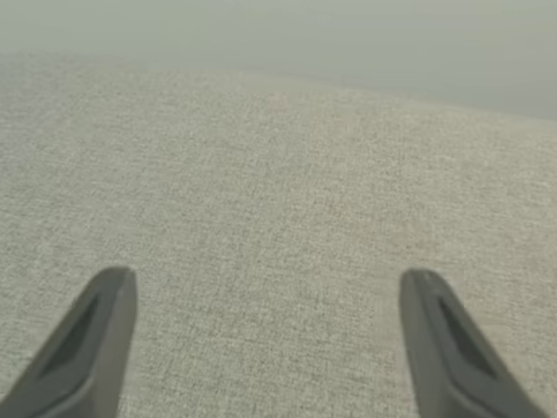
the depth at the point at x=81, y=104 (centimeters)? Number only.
41.7
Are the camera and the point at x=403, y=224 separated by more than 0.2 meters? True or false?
true
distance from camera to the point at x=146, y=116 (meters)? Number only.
0.405
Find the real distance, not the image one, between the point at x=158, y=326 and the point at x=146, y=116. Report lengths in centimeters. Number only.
18.9
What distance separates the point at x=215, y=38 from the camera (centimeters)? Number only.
81.3
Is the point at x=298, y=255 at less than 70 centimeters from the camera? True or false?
true
